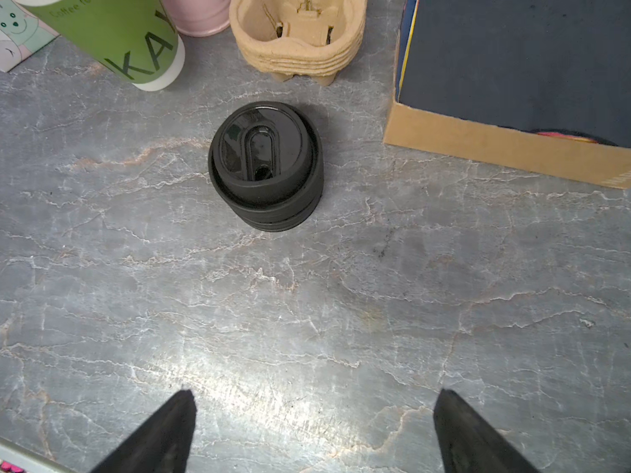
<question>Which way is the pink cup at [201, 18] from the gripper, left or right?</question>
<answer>Left</answer>
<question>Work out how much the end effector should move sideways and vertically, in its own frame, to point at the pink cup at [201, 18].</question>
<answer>Left 4.3 in / up 5.9 in</answer>
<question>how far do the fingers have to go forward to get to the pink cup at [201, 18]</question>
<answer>Approximately 10.8 in</answer>
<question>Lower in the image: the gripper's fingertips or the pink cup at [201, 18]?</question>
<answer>The gripper's fingertips</answer>
